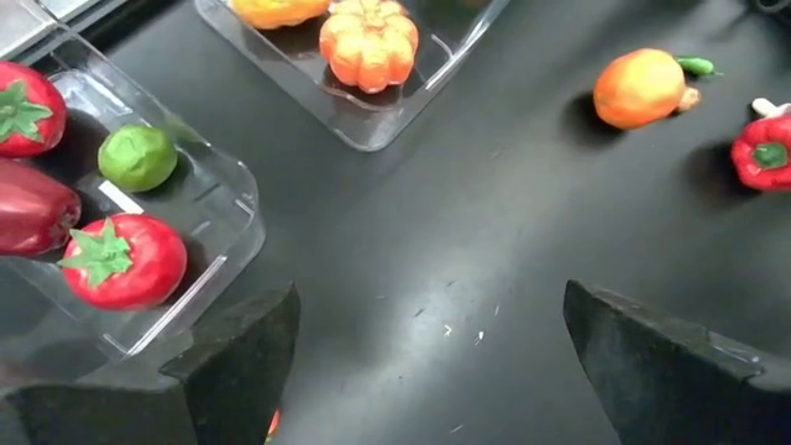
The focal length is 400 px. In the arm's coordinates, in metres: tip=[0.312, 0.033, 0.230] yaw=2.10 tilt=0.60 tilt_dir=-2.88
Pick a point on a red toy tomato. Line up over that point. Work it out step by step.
Red toy tomato: at (125, 258)
Where the gripper would land: (361, 312)
Offset right in the image ≈ -0.157 m
Offset up in the image ≈ 0.032 m
Image right, in the arm's axes = (cos(yaw), sin(yaw)) = (cos(2.10), sin(2.10)) = (-0.505, 0.863)
Image up, in the arm's axes = (-sin(yaw), cos(yaw)) = (-0.863, -0.505)
Move = offset right × image right + offset up × image up = -0.157 × (-0.505, 0.863) + 0.032 × (-0.863, -0.505) = (0.052, -0.152) m
Target = tip + move = (0.312, 0.033) + (0.052, -0.152) = (0.364, -0.119) m
Distance to move = √(0.052² + (-0.152)²) = 0.161 m
Lined up to begin with (within 0.02 m)? 0.161 ≥ 0.02, so no
